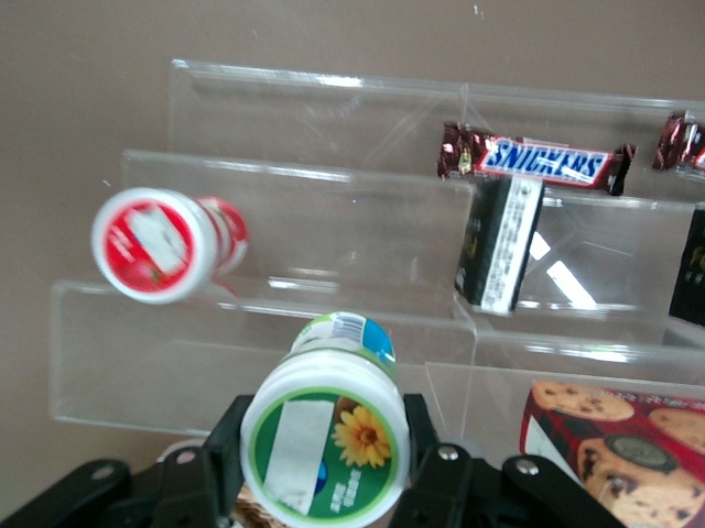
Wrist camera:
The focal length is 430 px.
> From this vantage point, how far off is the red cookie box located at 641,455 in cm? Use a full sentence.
From the lens, the red cookie box located at 641,455 is about 16.3 cm away.
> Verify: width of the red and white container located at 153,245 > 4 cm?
yes
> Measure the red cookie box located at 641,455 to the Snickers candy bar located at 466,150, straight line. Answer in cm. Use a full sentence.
Measured in 3D, the distance from the red cookie box located at 641,455 to the Snickers candy bar located at 466,150 is 22.6 cm.
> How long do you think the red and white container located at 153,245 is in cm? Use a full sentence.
The true length of the red and white container located at 153,245, not its pixel size, is 9.1 cm.
